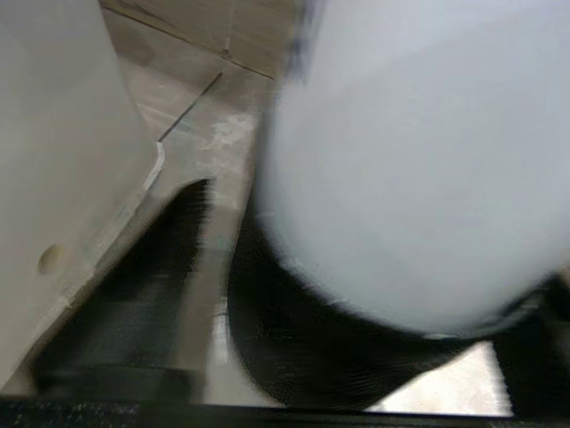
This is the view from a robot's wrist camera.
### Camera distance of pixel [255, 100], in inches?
14.5 in

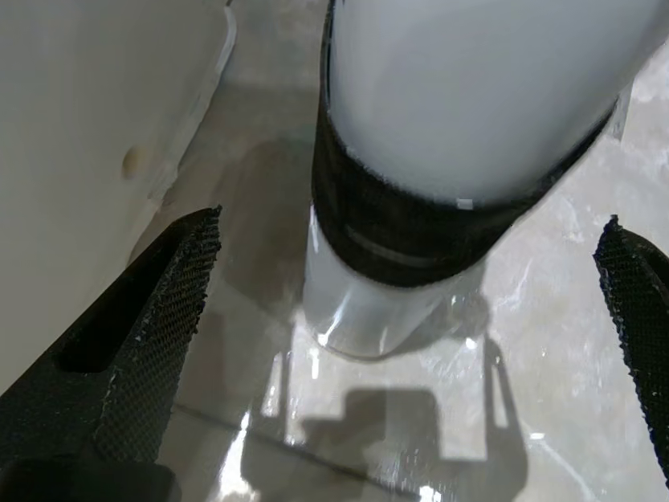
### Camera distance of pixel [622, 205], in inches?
11.4 in

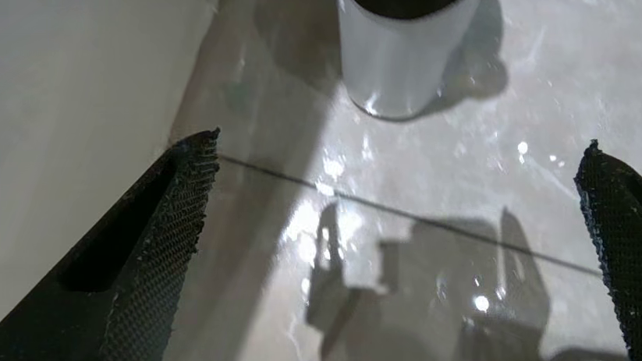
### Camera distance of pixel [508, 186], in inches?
10.9 in

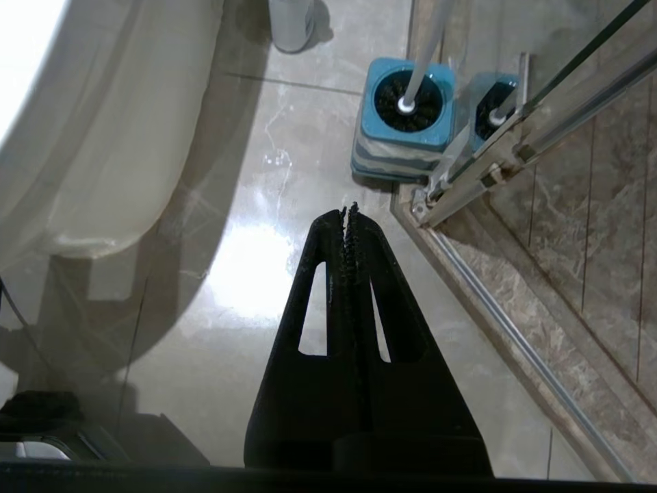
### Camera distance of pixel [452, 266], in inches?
24.2 in

